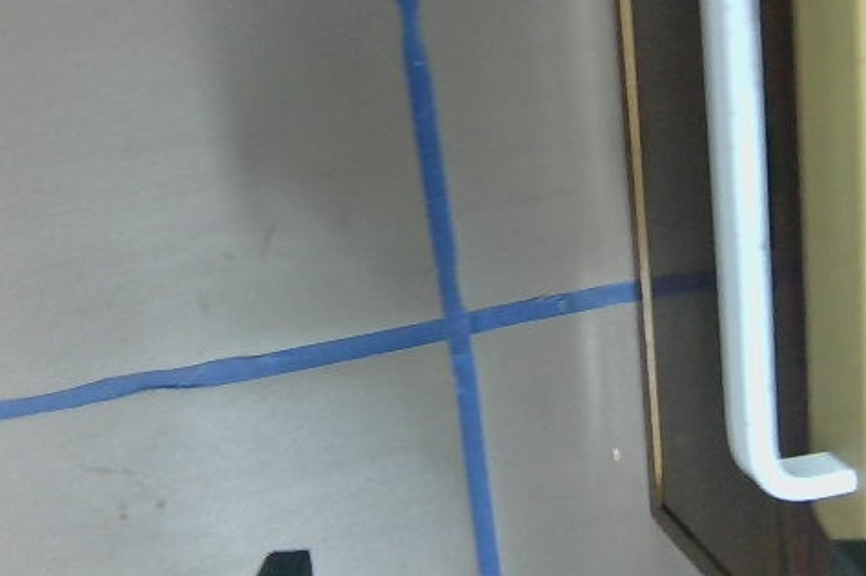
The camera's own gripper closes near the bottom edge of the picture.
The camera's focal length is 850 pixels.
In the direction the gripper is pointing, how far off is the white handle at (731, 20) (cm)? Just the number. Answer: 6
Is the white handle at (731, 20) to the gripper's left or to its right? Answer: right
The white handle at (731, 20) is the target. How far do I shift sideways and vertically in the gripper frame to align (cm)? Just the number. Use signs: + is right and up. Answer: [4, 11]
